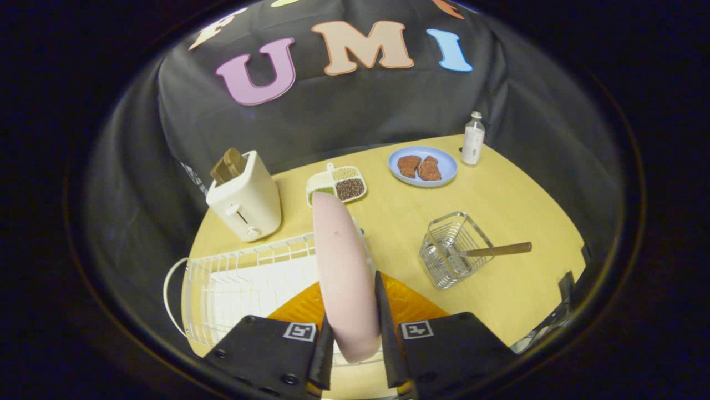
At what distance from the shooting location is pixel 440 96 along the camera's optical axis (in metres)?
0.607

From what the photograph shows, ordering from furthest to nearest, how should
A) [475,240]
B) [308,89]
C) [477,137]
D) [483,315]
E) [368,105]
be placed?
[368,105]
[308,89]
[477,137]
[475,240]
[483,315]

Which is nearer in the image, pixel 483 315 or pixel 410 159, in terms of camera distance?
pixel 483 315

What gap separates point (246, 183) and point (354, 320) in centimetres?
34.5

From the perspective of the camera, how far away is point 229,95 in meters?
0.406

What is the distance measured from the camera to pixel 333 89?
0.536 meters

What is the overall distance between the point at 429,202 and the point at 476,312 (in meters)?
0.308

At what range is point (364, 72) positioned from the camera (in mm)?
500

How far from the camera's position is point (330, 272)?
87 millimetres

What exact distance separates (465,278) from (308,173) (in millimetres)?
575

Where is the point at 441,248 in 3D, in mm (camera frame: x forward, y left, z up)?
(309, -156, -88)

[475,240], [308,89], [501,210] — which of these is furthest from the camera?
[308,89]

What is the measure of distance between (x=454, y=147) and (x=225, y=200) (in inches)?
31.69

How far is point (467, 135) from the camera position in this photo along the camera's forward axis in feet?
1.464

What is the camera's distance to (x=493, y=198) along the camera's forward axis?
410 millimetres

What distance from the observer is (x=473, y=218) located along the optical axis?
0.369 m

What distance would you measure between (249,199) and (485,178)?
0.660m

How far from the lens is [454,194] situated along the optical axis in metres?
0.436

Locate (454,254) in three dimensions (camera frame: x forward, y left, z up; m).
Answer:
(0.297, -0.178, -0.101)

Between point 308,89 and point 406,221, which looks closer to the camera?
point 406,221

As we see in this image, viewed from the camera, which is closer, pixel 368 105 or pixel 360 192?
pixel 360 192

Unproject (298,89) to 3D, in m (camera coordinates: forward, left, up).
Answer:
(0.502, 0.220, 0.491)

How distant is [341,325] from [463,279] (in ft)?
0.939
